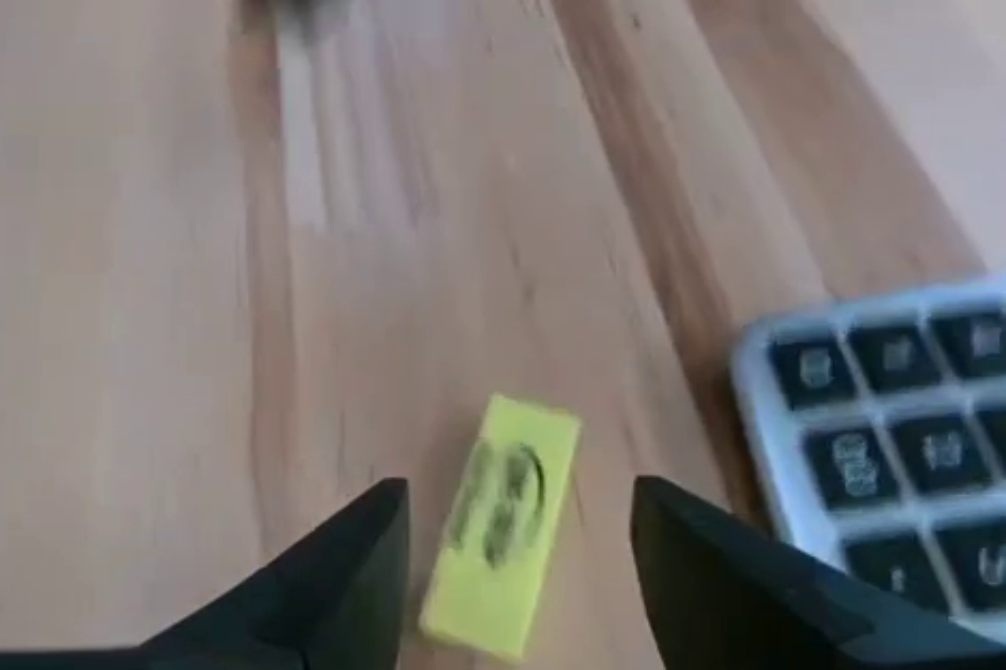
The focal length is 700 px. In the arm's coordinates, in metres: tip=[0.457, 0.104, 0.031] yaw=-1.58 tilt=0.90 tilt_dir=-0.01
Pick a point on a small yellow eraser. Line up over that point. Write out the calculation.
Small yellow eraser: at (499, 521)
Going straight down, the gripper lands at: (522, 556)
Offset right in the image ≈ -0.005 m
Offset up in the image ≈ 0.006 m
Image right, in the arm's axes = (cos(yaw), sin(yaw)) = (cos(-1.58), sin(-1.58)) = (-0.009, -1.000)
Image up, in the arm's axes = (-sin(yaw), cos(yaw)) = (1.000, -0.009)
Move = offset right × image right + offset up × image up = -0.005 × (-0.009, -1.000) + 0.006 × (1.000, -0.009) = (0.006, 0.005) m
New position = tip + move = (0.457, 0.104) + (0.006, 0.005) = (0.463, 0.109) m
Length of the move = √(0.006² + 0.005²) = 0.008 m
Lined up before the move (within 0.02 m)? 0.008 < 0.02, so yes
